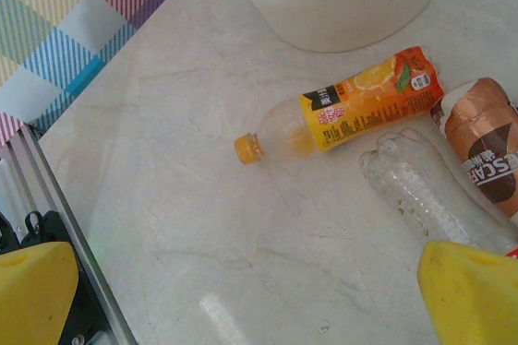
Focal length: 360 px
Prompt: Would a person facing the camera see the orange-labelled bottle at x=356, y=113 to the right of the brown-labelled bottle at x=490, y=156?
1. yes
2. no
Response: 1. yes

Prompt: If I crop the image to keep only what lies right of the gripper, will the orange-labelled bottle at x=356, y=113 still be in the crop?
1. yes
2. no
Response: 1. yes

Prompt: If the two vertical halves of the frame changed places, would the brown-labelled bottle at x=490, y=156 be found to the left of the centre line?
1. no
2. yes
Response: 2. yes

